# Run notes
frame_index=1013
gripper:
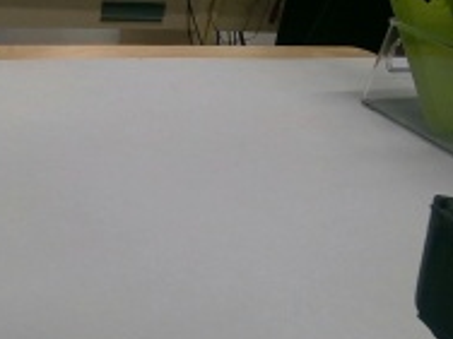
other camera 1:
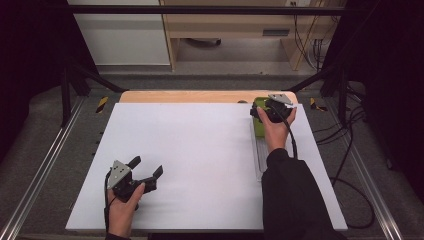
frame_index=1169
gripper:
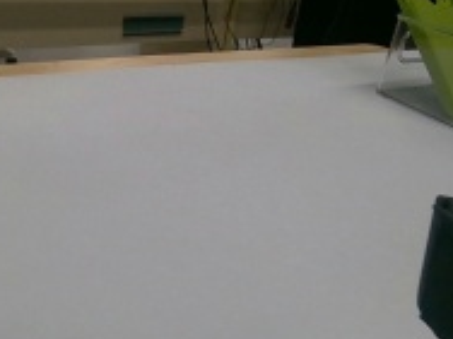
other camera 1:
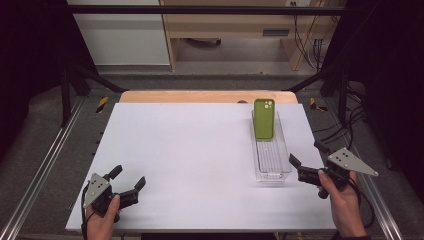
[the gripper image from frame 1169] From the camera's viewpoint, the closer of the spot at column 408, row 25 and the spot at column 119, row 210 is the spot at column 119, row 210.
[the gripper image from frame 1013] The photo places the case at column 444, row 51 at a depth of 42.9 centimeters.
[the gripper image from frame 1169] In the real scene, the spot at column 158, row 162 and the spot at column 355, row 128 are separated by 18.3 centimeters, point to point.
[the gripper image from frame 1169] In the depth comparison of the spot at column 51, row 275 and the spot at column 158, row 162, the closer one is the spot at column 51, row 275.
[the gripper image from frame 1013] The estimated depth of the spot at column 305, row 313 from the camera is 22.4 centimeters.
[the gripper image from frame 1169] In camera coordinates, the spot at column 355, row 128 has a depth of 44.3 centimeters.
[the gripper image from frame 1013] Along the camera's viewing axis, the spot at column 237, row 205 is 28.6 centimeters out.
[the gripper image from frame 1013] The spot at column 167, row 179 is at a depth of 29.3 centimeters.
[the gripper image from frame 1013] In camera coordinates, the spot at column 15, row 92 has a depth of 34.5 centimeters.
